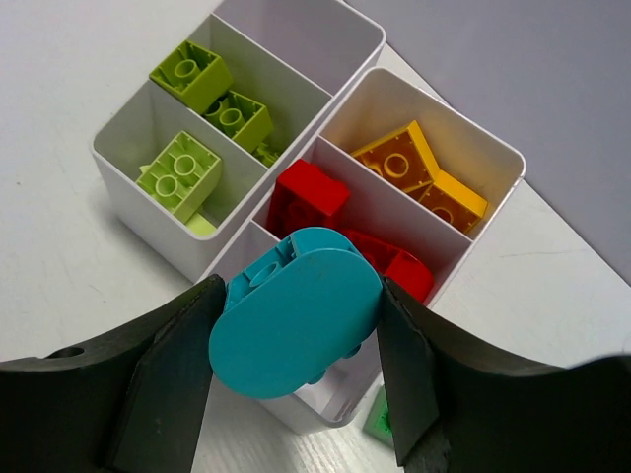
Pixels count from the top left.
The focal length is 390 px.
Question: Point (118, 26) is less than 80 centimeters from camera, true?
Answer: yes

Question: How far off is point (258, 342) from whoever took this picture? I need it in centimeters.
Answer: 12.4 centimeters

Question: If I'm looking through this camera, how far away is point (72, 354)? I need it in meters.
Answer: 0.074 meters

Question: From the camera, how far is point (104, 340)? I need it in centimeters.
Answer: 8.6 centimeters

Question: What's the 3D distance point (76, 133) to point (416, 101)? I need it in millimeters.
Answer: 260 millimeters

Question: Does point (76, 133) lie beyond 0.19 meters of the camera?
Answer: yes

